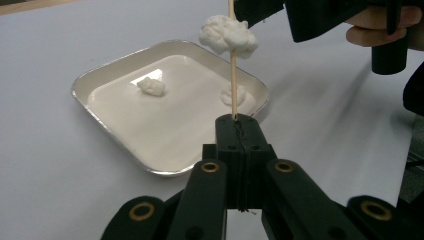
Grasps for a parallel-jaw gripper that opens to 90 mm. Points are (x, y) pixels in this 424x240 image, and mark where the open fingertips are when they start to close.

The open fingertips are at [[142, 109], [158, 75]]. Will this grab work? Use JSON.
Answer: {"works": true}

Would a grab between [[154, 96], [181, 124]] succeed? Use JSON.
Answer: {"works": false, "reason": "finger_hits_object"}

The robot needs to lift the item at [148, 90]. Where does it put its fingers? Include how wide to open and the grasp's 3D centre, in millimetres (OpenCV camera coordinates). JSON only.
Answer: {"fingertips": [[137, 106], [163, 77]], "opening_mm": 51, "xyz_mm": [-62, -30, 225]}

